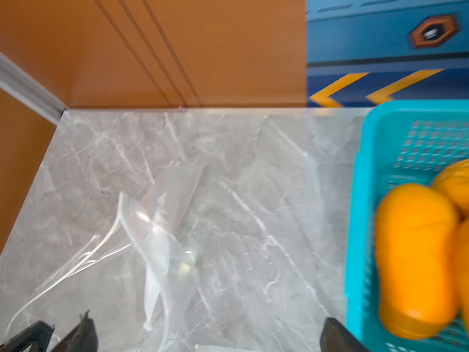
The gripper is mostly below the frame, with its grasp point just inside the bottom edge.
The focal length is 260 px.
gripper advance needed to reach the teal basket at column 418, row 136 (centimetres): 22.7
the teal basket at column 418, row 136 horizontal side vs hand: right
